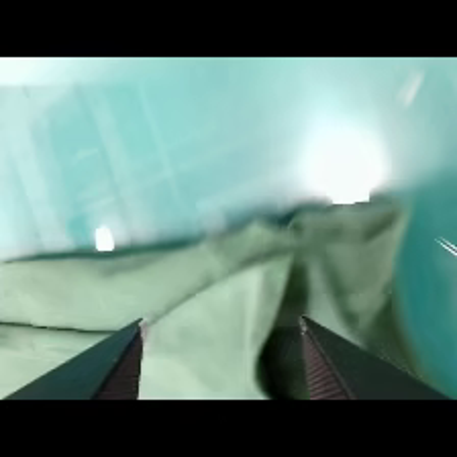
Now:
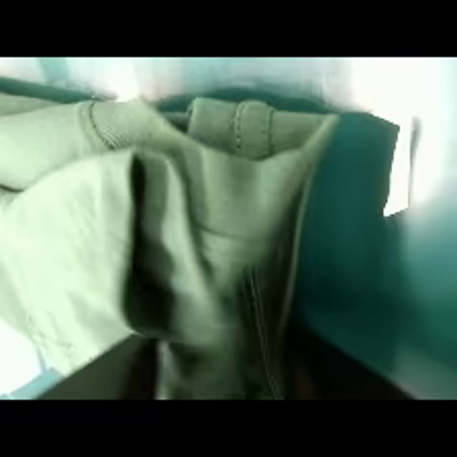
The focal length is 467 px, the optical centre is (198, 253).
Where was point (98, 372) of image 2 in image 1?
on the gripper
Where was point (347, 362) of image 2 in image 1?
on the gripper
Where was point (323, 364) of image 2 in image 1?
on the gripper
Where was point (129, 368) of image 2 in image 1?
on the gripper
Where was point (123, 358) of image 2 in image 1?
on the gripper
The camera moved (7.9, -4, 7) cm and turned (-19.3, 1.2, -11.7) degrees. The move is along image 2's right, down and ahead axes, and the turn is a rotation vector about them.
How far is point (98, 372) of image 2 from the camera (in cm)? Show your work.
Same point in image 1: it moves with the camera, so can't triangulate
Depth by eye ≈ 14.4 cm
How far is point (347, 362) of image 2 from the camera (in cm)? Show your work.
Same point in image 1: it moves with the camera, so can't triangulate
Depth by eye ≈ 14.7 cm
